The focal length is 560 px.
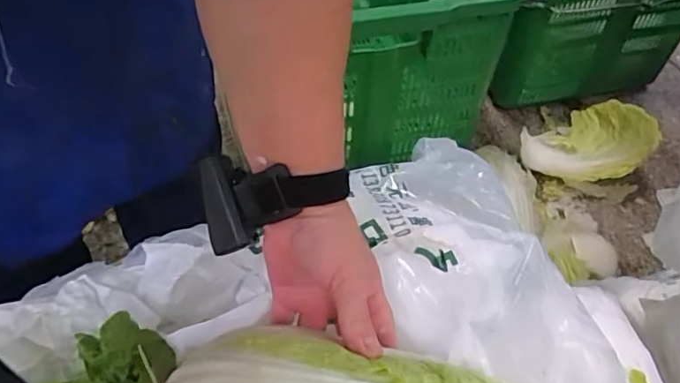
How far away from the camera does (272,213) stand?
1.214 ft

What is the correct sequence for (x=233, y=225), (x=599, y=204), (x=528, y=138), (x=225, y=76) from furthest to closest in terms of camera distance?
(x=528, y=138) > (x=599, y=204) > (x=233, y=225) > (x=225, y=76)

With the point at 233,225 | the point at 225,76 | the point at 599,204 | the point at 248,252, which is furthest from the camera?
the point at 599,204

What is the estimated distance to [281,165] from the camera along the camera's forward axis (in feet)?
1.184

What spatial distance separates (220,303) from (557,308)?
0.969ft

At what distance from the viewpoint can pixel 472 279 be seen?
445 millimetres

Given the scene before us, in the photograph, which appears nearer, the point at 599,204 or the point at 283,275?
the point at 283,275

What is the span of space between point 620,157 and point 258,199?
2.671 feet

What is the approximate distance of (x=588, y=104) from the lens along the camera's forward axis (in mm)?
1042

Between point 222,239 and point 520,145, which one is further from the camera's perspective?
point 520,145

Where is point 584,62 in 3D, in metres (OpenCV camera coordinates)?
(0.471, -0.250, 1.048)

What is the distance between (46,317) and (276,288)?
15.6cm

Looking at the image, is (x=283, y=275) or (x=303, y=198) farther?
(x=283, y=275)

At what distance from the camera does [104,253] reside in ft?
2.902

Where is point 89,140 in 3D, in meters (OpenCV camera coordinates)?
(-0.227, -0.047, 0.518)

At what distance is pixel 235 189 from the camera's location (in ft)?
1.296

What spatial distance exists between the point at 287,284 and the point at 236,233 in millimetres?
54

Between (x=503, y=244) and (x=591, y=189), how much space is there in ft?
2.018

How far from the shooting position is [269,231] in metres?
0.392

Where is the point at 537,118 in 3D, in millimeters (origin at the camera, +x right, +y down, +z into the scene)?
(394, -145, 1093)

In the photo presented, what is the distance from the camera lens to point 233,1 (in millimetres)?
322

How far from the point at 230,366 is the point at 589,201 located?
0.826 meters

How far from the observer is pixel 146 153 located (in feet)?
1.841
